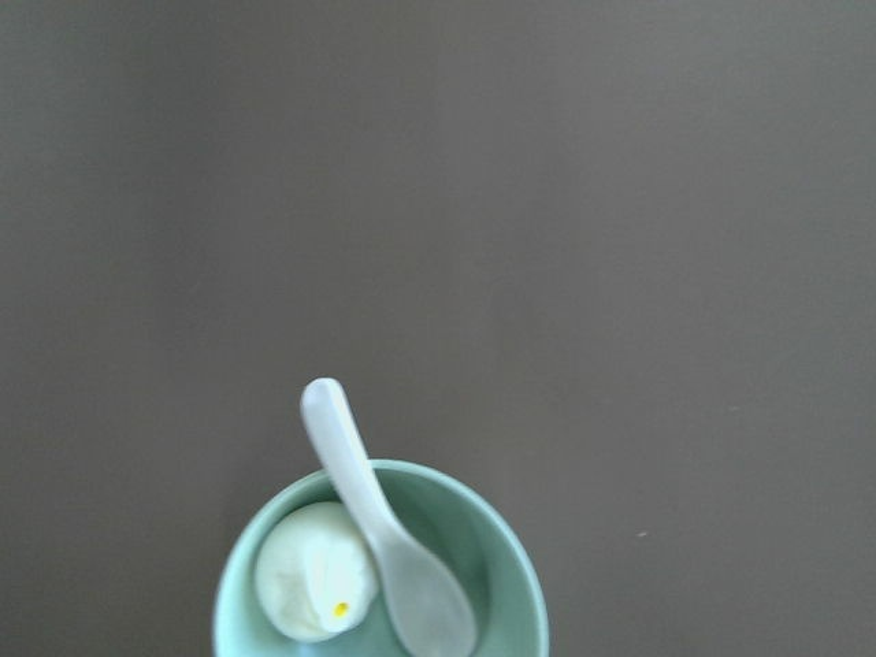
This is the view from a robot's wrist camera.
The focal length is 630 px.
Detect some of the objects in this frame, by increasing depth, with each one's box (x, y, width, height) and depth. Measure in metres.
1. white egg: [255, 502, 123, 140], 0.257 m
2. light green bowl: [214, 460, 335, 197], 0.266 m
3. white spoon: [301, 378, 177, 279], 0.282 m

